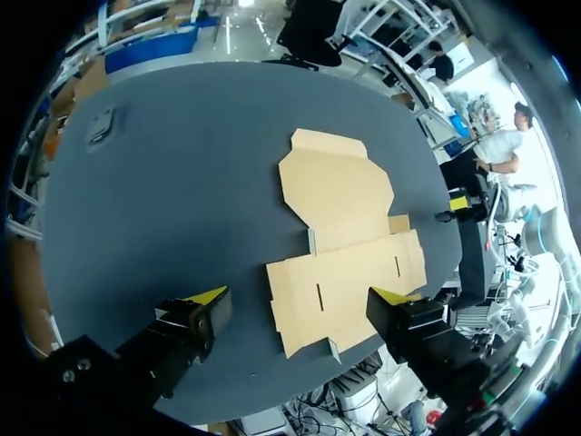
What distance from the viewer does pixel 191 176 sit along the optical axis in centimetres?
23.7

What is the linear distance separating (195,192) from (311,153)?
0.684ft

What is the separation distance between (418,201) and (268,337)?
0.482m

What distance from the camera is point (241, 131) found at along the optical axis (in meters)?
0.285

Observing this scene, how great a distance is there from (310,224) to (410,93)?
141.3 centimetres

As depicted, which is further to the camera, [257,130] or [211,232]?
[257,130]

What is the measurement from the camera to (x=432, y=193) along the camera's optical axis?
1.659ft

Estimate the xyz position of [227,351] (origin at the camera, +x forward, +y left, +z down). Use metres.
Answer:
(0.204, 0.097, 0.173)

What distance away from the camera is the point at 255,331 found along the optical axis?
22.7cm

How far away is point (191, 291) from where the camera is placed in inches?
8.14

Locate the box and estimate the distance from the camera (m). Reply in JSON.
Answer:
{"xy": [340, 236], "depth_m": 0.314}

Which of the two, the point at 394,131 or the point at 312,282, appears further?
the point at 394,131

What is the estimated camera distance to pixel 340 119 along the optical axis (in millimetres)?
393

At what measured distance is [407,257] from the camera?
1.234ft

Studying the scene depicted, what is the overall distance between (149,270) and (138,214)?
3.07 inches

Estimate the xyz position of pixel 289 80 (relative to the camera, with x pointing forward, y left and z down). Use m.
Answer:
(0.363, 0.024, -0.346)

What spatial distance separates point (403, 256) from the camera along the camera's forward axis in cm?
37.2

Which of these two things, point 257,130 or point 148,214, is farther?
point 257,130
